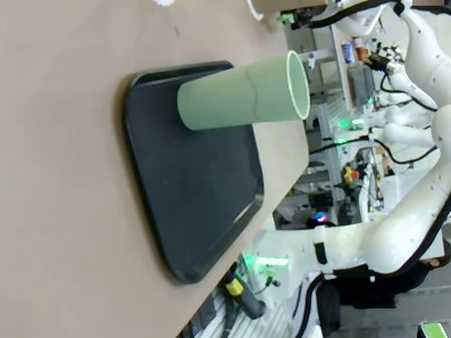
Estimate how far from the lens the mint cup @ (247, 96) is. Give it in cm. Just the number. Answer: 48.6
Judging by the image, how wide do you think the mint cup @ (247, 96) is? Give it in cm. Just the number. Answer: 7.1
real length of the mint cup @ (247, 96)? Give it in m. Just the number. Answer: 0.173
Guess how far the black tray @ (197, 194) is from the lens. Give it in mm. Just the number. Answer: 549
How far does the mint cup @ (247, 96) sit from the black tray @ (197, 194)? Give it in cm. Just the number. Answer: 15.2
